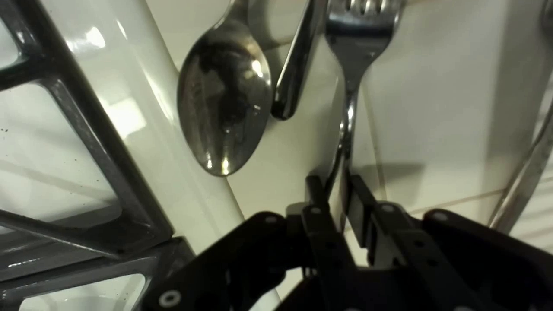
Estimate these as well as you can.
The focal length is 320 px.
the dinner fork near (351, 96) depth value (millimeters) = 145
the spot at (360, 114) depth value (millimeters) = 153
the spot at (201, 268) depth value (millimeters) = 93
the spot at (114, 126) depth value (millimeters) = 161
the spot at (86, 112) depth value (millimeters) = 155
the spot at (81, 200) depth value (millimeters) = 216
